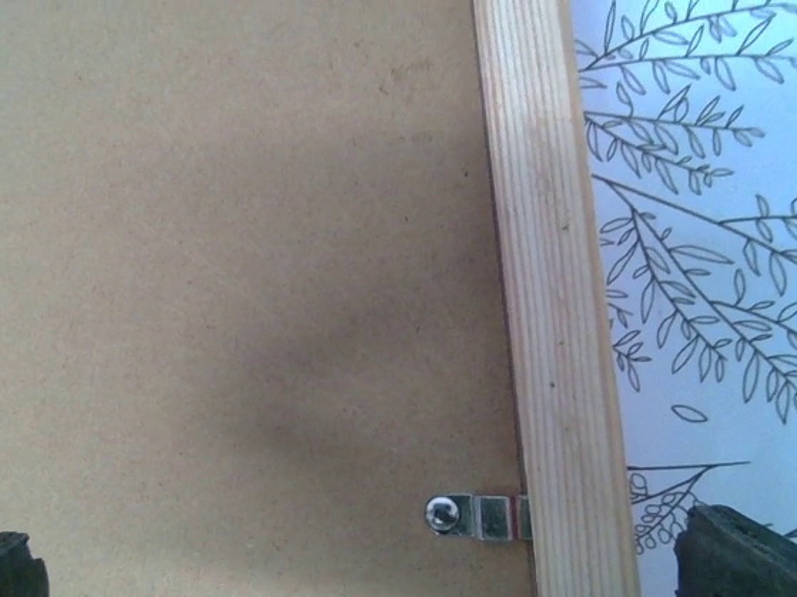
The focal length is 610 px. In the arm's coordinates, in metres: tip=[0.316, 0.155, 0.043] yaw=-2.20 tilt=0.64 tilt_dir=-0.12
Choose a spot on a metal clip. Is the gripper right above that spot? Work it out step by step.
Metal clip: at (481, 516)
Spot straight below the gripper: (388, 529)
Gap right in the picture ≈ 0.019 m
Gap up in the picture ≈ 0.004 m
Picture right, in the arm's axes = (cos(yaw), sin(yaw)) = (cos(-2.20), sin(-2.20)) = (-0.589, -0.808)
Picture up, in the arm's axes = (-sin(yaw), cos(yaw)) = (0.808, -0.589)
Move = gap right × picture right + gap up × picture up = 0.019 × (-0.589, -0.808) + 0.004 × (0.808, -0.589) = (-0.008, -0.018) m
New position = tip + move = (0.316, 0.155) + (-0.008, -0.018) = (0.308, 0.137) m
Distance to move = √((-0.008)² + (-0.018)²) = 0.01970 m
Lined up (within 0.02 m)? 0.01970 < 0.02, so yes
